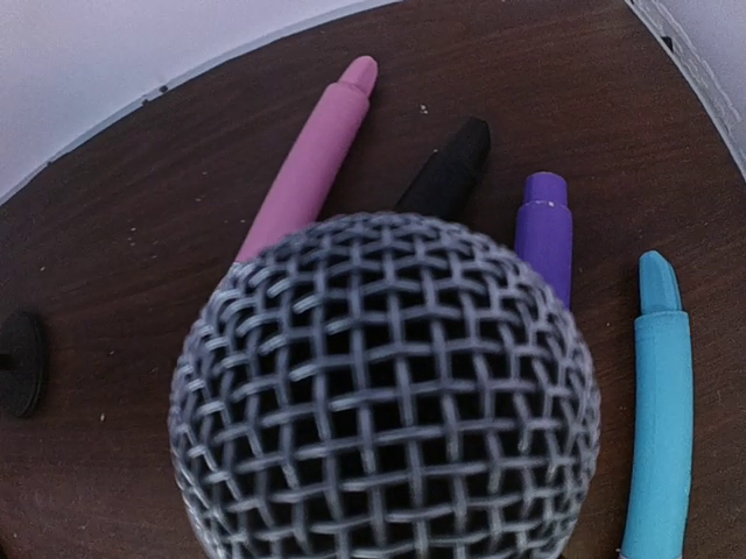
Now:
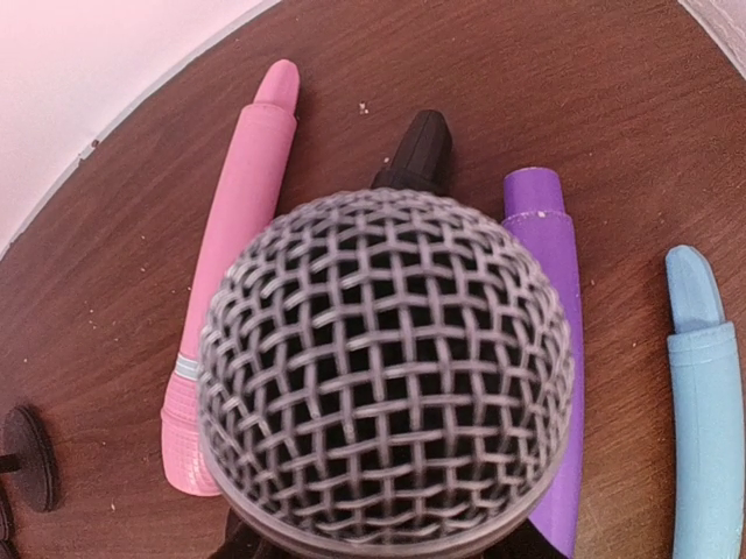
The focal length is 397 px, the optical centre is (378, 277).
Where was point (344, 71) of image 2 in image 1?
[412, 78]
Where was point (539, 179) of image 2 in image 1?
[552, 183]
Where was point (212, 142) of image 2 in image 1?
[288, 108]
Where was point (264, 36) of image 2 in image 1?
[347, 35]
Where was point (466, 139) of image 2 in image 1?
[500, 148]
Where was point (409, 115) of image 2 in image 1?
[459, 122]
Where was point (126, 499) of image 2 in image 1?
[120, 410]
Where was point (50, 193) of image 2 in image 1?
[107, 123]
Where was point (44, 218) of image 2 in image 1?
[98, 142]
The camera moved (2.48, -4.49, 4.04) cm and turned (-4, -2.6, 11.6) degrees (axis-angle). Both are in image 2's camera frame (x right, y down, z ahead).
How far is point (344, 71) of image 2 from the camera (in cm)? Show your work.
Same point in image 1: (412, 78)
Lens distortion: too large to triangulate
Depth ≈ 21.1 cm
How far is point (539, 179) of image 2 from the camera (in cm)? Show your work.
Same point in image 1: (552, 183)
Lens distortion: too large to triangulate
Depth ≈ 14.9 cm
